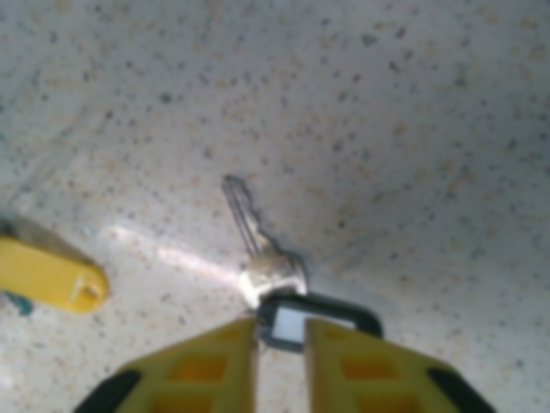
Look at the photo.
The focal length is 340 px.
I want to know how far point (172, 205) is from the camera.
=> 5.0 in
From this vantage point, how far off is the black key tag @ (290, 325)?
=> 5.1 in
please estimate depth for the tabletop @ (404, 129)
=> 4.3 in
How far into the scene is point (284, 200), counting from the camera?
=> 4.8 in
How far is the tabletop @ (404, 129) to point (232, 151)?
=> 2.3 in
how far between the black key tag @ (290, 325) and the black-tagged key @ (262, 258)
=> 1.1 in
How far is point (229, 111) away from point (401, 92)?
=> 2.3 in
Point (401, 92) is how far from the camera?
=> 4.3 in
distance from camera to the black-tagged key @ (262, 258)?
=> 5.0 in
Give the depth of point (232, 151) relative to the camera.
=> 4.7 in
